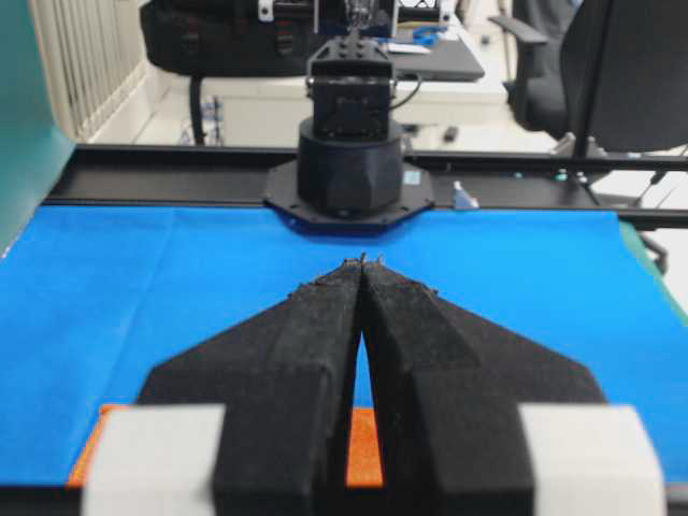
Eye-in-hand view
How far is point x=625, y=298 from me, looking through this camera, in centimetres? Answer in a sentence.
From where the picture was taken, point x=625, y=298 is about 68 centimetres away.
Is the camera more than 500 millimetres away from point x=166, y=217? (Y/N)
Y
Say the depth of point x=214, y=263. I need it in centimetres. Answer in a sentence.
The estimated depth of point x=214, y=263 from the camera is 73 centimetres.
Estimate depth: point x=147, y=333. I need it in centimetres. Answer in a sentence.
Seen from the camera, point x=147, y=333 lies at a depth of 62 centimetres.
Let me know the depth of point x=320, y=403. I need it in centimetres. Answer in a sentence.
Seen from the camera, point x=320, y=403 lies at a depth of 9 centimetres.
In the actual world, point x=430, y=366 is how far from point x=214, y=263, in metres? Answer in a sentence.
Measured in 3D, the distance from point x=430, y=366 to point x=214, y=263 is 0.65 metres.
